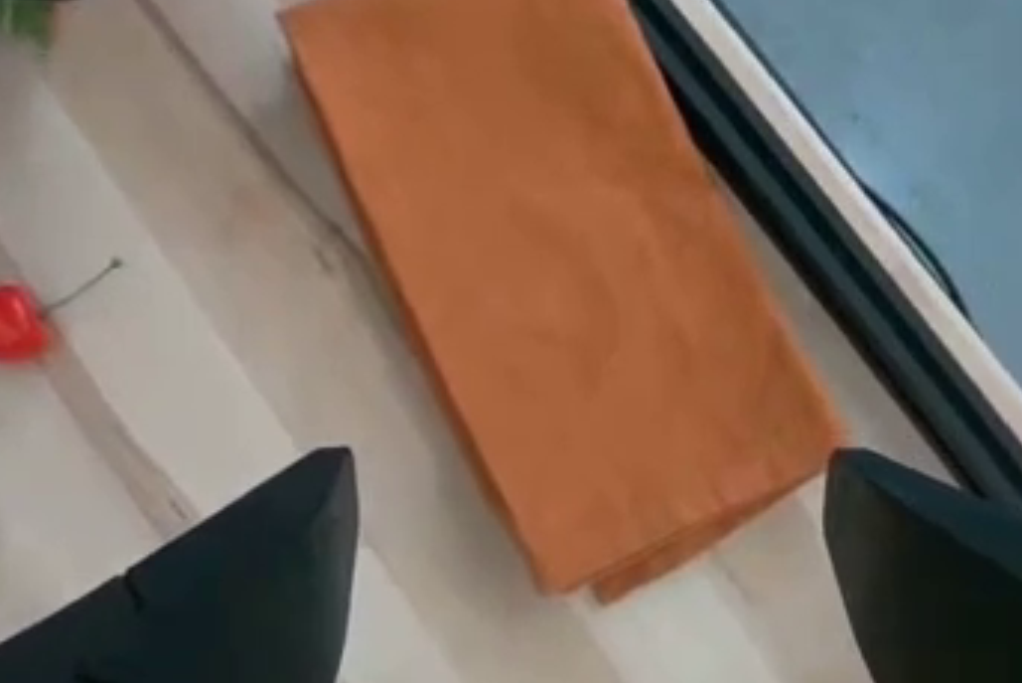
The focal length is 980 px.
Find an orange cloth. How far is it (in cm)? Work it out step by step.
Position in the image: (600, 329)
Opposite edges: (408, 327), (709, 177)
Size in pixels = sqrt((709 - 408)^2 + (327 - 177)^2) = 336 px
True size: about 12.3 cm
Distance from the camera = focal length * true size / size in pixels = 980 * 12.3 / 336 = 35.9 cm
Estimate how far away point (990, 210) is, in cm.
132.0
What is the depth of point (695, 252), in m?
0.353
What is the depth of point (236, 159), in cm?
35.7
